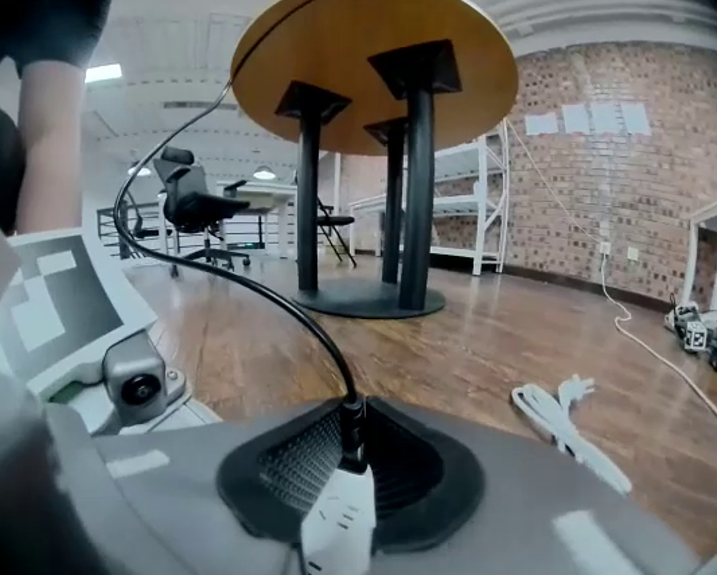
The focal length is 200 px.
Query: I want to know how far the point at 507,132 is from the camera.
Result: About 4.2 feet.
Query: Which object lies further away from the lens, the point at 493,318 or the point at 501,234?
Result: The point at 501,234.
Query: At what distance from the camera does the point at 487,283 appear?
Result: About 3.4 feet.
Query: Which is nearer to us in this shot, the point at 499,298 or the point at 522,224?
Result: The point at 499,298.
Query: Given 8 feet, is the point at 440,162 nearer the camera than that? Yes or no?
Result: Yes.
